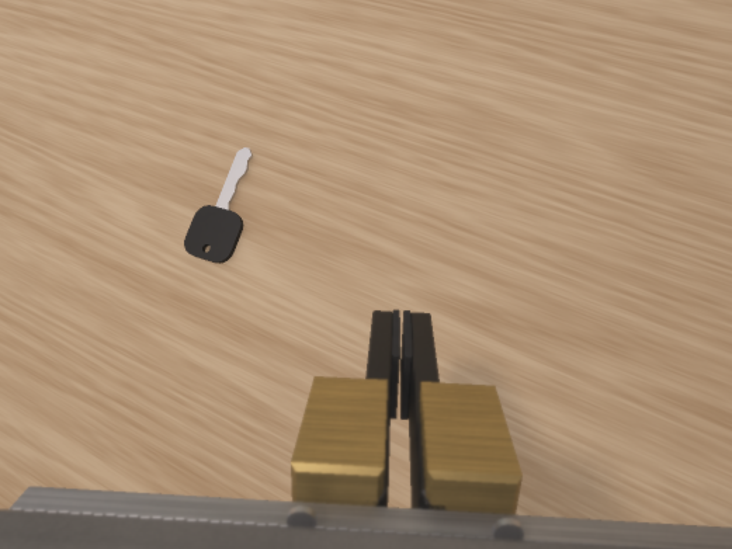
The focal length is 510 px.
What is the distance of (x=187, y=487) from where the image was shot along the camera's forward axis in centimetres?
21.6

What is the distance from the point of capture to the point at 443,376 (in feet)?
0.663

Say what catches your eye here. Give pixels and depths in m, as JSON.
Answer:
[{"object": "key", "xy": [219, 218], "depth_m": 0.239}]

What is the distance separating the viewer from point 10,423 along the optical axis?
0.794ft

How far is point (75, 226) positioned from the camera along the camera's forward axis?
260mm

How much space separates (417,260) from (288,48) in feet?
0.427

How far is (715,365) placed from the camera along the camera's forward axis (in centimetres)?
18.2

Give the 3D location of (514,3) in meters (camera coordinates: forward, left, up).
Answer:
(0.233, -0.069, 0.125)

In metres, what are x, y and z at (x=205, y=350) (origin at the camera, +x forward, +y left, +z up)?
(0.228, 0.071, -0.034)

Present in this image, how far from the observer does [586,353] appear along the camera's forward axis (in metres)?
0.192

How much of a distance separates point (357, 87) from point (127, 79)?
0.129 m

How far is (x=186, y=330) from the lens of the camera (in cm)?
23.2

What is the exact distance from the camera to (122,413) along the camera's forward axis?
23.0cm

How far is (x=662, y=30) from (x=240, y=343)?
0.742 ft
